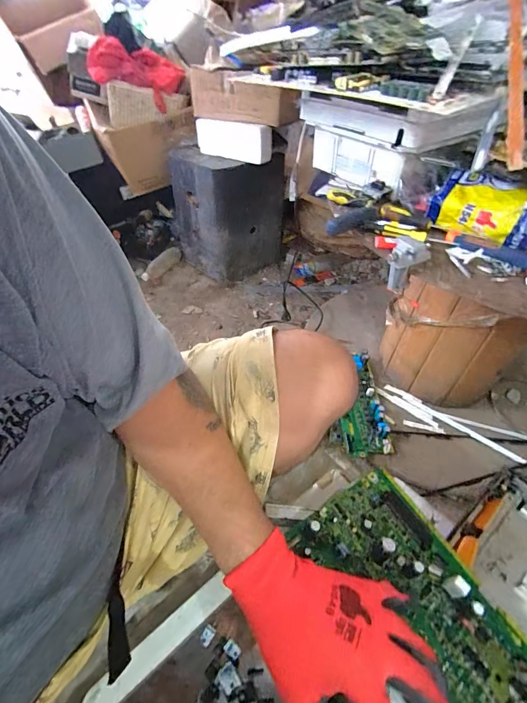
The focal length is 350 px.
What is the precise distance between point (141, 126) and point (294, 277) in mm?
737

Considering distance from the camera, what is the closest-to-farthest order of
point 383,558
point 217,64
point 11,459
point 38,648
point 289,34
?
point 11,459, point 38,648, point 383,558, point 289,34, point 217,64

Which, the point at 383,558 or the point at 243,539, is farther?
the point at 383,558

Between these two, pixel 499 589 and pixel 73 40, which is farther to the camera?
pixel 73 40

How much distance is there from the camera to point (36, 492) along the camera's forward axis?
238 mm

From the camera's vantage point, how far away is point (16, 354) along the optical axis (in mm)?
192

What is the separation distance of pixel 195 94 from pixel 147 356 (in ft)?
3.622

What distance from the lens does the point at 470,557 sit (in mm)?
383

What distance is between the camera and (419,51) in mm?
510

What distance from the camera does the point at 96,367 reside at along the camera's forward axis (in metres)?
0.266

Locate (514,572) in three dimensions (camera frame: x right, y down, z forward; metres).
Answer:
(0.269, 0.236, 0.397)

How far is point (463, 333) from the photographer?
0.756 m

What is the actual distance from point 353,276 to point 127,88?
100.3 centimetres

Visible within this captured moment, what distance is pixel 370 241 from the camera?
21.99 inches

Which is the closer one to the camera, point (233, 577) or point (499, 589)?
point (233, 577)

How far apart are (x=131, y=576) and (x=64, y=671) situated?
75mm

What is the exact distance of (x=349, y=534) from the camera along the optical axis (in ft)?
1.254

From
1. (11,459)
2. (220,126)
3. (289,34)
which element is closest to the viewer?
(11,459)

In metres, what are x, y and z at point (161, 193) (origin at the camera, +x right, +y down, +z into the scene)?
(-0.431, -0.667, 1.441)

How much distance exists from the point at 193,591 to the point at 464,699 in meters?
0.256

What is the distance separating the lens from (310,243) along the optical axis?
1.464 meters

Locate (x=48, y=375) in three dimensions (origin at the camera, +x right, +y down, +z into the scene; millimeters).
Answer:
(-138, 15, 222)

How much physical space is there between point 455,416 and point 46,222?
0.945 m
